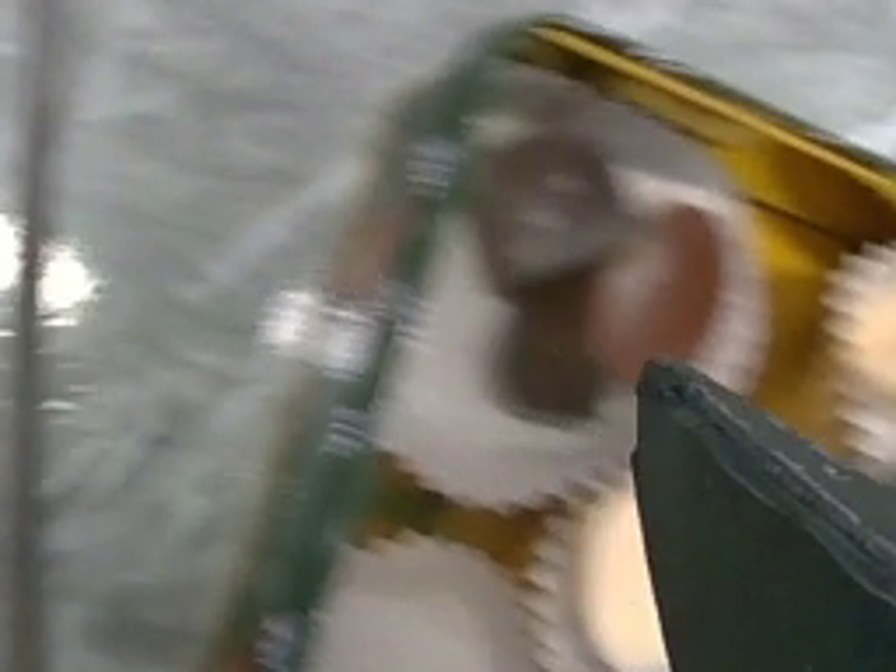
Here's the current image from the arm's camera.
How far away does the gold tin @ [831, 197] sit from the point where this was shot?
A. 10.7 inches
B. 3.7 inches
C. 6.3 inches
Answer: A
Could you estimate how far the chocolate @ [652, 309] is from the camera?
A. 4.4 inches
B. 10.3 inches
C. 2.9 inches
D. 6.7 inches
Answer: B
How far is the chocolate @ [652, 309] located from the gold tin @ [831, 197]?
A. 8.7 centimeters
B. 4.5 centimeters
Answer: B
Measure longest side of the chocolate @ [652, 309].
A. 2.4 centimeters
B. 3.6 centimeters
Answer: B
